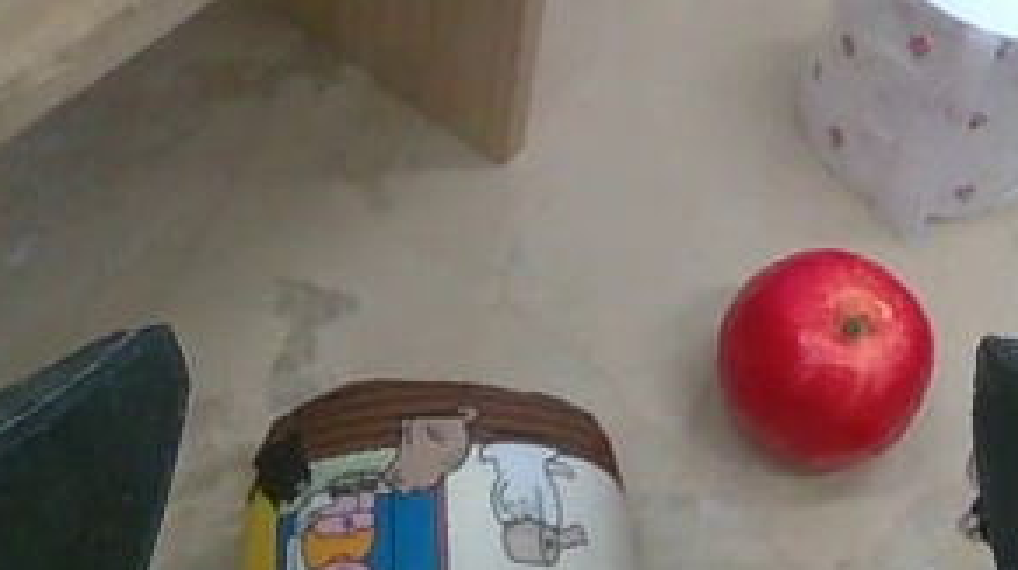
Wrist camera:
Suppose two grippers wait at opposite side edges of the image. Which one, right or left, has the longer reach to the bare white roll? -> left
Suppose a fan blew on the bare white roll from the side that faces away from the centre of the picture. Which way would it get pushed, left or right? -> left
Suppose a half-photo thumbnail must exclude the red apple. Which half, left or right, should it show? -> left
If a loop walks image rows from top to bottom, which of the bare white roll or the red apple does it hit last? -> the red apple
